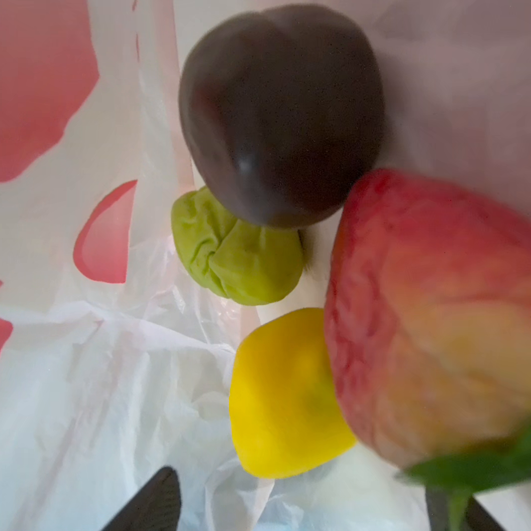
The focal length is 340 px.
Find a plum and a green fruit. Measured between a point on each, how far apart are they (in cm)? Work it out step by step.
Plum: at (279, 100), depth ≈ 8.1 cm
Green fruit: at (246, 260), depth ≈ 14.5 cm
Offset in the image plane ≈ 3.6 cm
Depth offset = 14.5 - 8.1 = 6.4 cm
Total distance = sqrt(offset in the image plane^2 + depth offset^2) = sqrt(3.6^2 + 6.4^2) = 7.3 cm
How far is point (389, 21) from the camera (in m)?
0.093
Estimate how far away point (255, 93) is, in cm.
8.1
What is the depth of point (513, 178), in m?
0.074
